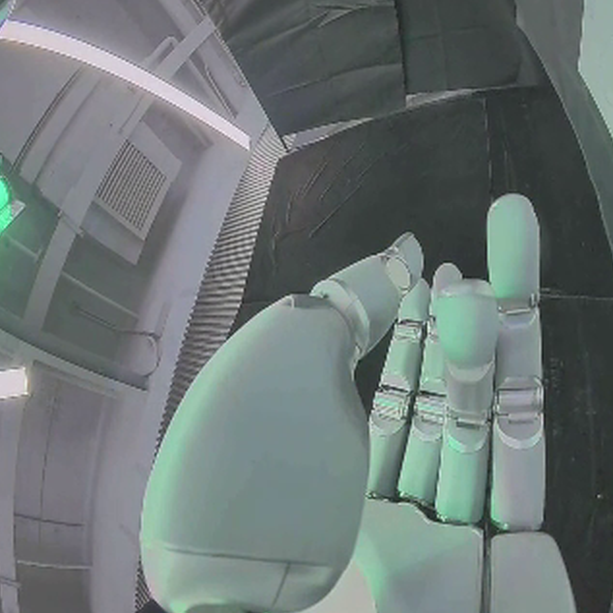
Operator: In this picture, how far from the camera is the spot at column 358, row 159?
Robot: about 113.4 cm
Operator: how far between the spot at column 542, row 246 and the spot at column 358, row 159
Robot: about 81.9 cm
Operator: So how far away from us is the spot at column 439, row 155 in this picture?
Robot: about 89.3 cm
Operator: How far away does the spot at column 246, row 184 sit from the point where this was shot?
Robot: about 173.7 cm
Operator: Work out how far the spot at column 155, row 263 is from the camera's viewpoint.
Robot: about 203.6 cm
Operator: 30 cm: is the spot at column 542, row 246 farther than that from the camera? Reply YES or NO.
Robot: YES
